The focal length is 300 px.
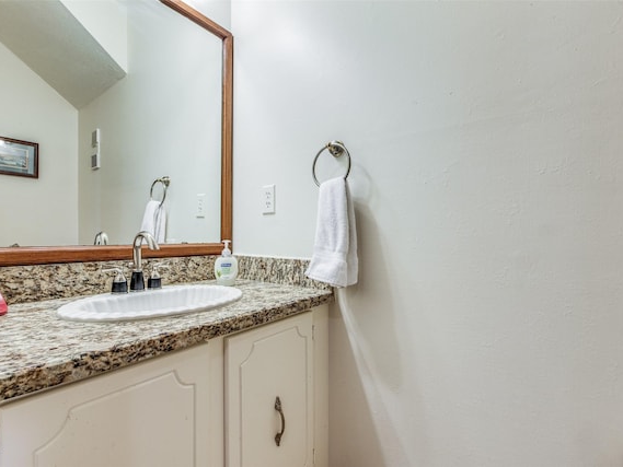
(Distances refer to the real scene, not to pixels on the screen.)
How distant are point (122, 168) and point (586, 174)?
1.37 meters

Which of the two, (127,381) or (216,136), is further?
(216,136)

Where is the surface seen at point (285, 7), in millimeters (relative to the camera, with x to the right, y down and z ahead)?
(-103, -885, 1185)

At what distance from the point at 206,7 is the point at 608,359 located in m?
1.79

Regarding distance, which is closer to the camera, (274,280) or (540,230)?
(540,230)

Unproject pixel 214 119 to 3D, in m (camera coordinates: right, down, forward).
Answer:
(-0.44, -0.51, 1.36)

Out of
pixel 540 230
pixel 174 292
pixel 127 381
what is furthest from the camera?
pixel 174 292

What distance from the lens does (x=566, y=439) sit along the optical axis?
65 cm

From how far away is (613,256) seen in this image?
0.61 m

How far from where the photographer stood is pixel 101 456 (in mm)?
507

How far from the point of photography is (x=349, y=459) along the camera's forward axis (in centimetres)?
98

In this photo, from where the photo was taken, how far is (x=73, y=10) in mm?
989

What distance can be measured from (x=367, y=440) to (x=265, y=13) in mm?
1629

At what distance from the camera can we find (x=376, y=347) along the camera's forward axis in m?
0.92

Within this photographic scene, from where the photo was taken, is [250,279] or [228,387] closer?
[228,387]

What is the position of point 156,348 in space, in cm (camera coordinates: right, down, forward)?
(-29, 21, 56)

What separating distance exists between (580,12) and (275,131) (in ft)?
2.96

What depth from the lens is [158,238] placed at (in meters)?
1.20

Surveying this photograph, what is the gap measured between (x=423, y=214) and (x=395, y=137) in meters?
0.25

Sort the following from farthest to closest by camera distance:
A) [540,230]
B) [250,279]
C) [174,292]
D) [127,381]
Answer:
[250,279] > [174,292] > [540,230] > [127,381]

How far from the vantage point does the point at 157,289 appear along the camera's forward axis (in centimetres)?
98

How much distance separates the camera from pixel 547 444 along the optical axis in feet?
2.22

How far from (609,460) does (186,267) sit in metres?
1.28
